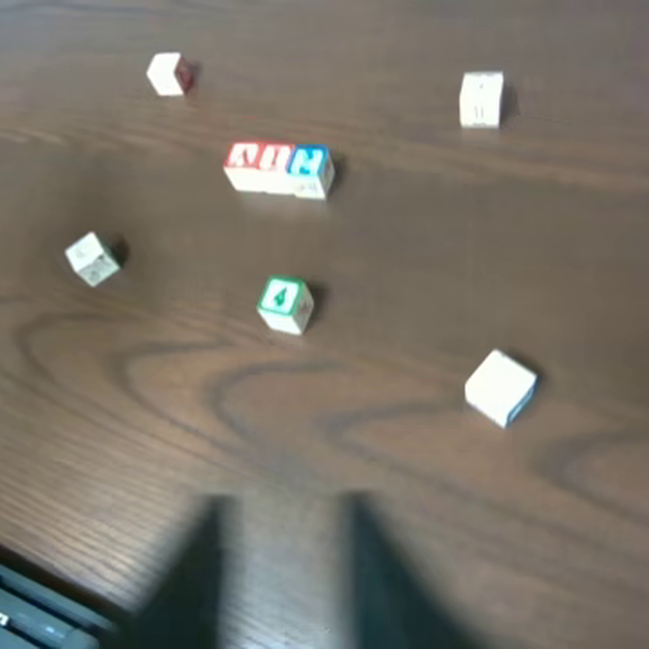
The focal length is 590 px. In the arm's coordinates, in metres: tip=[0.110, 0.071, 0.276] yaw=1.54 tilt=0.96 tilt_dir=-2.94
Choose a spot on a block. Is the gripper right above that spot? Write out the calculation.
Block: at (498, 386)
Where the gripper would land: (436, 611)
Offset right in the picture: about 0.053 m
Offset up in the picture: about 0.121 m
Picture right, in the arm's axes = (cos(yaw), sin(yaw)) = (cos(1.54), sin(1.54)) = (0.031, 1.000)
Picture up, in the arm's axes = (-sin(yaw), cos(yaw)) = (-1.000, 0.031)
Move = offset right * picture right + offset up * picture up = 0.053 * (0.031, 1.000) + 0.121 * (-1.000, 0.031) = (-0.119, 0.057) m
Target = tip + move = (0.110, 0.071) + (-0.119, 0.057) = (-0.009, 0.128) m
Distance to move = sqrt((-0.119)^2 + 0.057^2) = 0.132 m
Lined up (within 0.02 m)? 0.132 >= 0.02, so no
